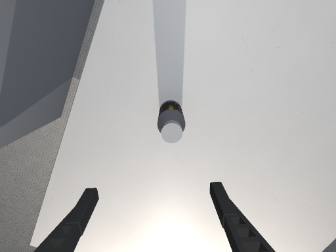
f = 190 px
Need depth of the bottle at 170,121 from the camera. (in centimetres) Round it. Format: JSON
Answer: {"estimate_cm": 26}
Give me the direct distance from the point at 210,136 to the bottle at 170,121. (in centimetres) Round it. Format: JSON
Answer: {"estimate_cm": 16}
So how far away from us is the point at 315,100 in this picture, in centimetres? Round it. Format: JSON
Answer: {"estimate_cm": 36}
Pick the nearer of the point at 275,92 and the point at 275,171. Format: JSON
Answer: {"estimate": "point at 275,92"}
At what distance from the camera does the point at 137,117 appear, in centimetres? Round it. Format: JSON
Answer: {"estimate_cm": 38}
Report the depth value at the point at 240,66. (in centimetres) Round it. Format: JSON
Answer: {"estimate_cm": 34}
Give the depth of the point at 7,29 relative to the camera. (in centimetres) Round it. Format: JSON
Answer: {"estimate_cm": 55}
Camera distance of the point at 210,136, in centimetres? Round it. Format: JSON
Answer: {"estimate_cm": 39}
